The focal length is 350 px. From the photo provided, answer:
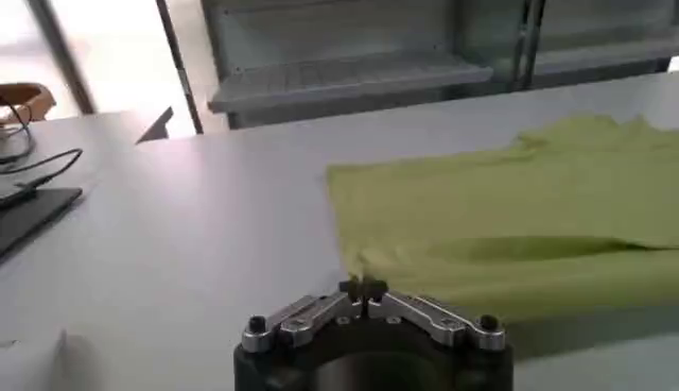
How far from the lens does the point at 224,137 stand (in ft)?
1.982

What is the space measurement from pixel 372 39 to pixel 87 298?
4.373 feet

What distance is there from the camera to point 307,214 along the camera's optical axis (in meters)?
0.383

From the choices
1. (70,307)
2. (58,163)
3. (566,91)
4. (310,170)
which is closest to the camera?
(70,307)

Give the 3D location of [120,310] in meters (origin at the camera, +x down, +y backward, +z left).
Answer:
(0.090, -0.283, 0.180)

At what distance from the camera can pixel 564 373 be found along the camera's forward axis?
209mm

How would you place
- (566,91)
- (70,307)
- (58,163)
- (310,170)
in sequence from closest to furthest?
(70,307), (310,170), (58,163), (566,91)

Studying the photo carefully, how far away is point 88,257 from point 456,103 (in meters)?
0.604

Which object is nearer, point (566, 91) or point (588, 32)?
point (566, 91)

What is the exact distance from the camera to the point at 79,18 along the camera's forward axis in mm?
1426

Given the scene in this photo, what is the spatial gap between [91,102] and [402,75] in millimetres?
1418

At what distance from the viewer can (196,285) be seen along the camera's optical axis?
0.302 meters

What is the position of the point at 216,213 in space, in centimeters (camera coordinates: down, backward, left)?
(1.5, -39.9, 14.1)

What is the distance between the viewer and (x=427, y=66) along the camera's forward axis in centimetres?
121.6

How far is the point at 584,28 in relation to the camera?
1.465 m

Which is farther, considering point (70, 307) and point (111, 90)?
point (111, 90)

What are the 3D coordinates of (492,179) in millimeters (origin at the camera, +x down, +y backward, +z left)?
(-24, -408, -178)

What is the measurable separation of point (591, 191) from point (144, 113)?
2.751 feet

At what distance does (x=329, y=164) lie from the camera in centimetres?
48.2

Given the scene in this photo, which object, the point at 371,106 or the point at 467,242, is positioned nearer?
the point at 467,242

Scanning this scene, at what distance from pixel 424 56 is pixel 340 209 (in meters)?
1.151

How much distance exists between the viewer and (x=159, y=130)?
73.8cm

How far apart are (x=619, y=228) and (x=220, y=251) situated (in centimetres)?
37.1
